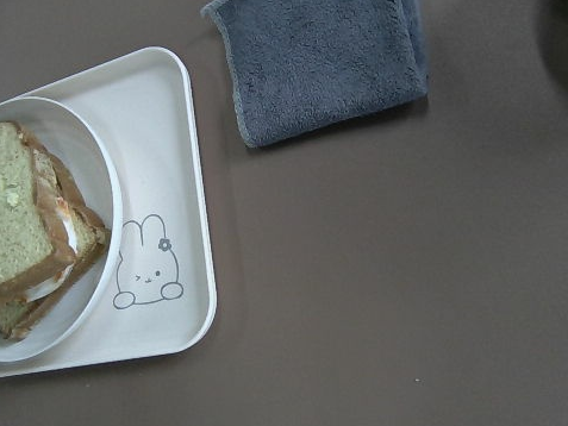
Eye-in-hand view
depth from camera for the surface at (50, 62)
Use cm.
46.5
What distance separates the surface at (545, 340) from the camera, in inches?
11.5
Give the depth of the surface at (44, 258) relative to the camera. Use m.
0.361
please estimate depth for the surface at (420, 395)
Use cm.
31.3
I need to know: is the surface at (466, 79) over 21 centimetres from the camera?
Yes.
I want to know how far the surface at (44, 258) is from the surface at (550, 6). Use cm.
34.5
